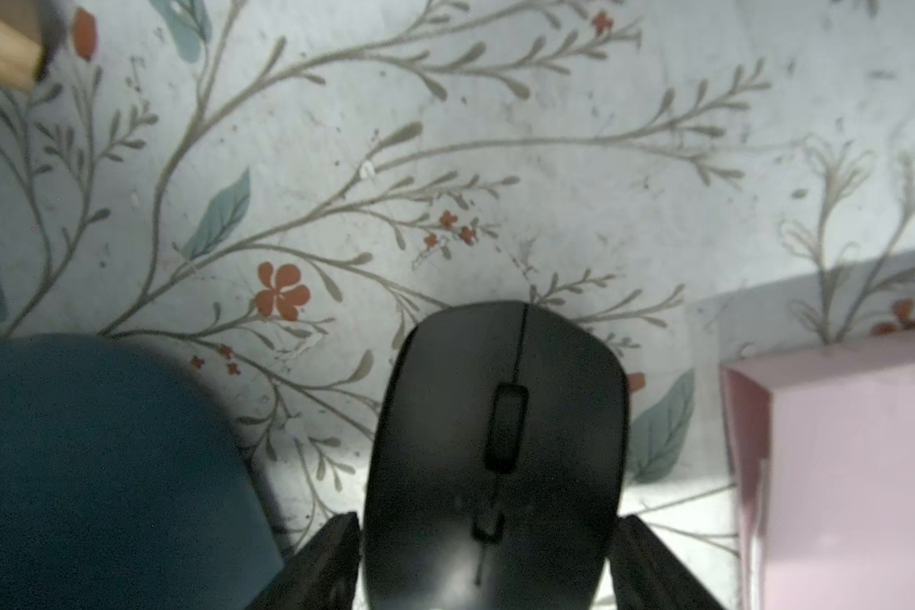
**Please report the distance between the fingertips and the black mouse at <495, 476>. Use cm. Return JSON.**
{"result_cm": 2.5}

